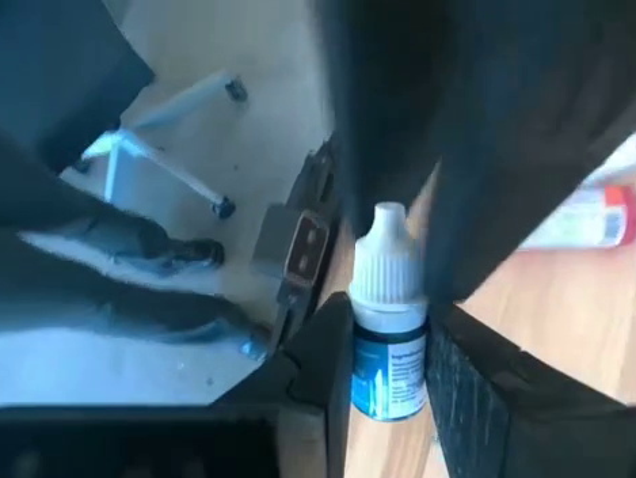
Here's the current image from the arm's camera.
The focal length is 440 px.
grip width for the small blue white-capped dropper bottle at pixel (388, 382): 15 mm
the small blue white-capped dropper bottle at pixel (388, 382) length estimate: 45 mm
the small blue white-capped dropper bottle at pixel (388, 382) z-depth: 90 mm
